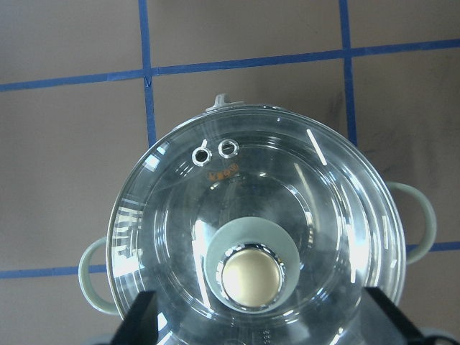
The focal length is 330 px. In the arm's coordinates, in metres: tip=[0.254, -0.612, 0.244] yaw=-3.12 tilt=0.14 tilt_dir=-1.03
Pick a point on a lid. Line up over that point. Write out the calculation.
Lid: at (240, 247)
Where the gripper would land: (256, 267)
Error right in the image ~ -0.010 m
Error up in the image ~ 0.012 m
Image right, in the arm's axes = (cos(yaw), sin(yaw)) = (cos(-3.12), sin(-3.12)) = (-1.000, -0.022)
Image up, in the arm's axes = (-sin(yaw), cos(yaw)) = (0.022, -1.000)
Move = error right * image right + error up * image up = -0.010 * (-1.000, -0.022) + 0.012 * (0.022, -1.000) = (0.010, -0.012) m
Target = tip + move = (0.254, -0.612) + (0.010, -0.012) = (0.264, -0.624) m
Distance to move = sqrt(0.010**2 + (-0.012)**2) = 0.016 m
Lined up already (within 0.02 m)? 0.016 < 0.02, so yes
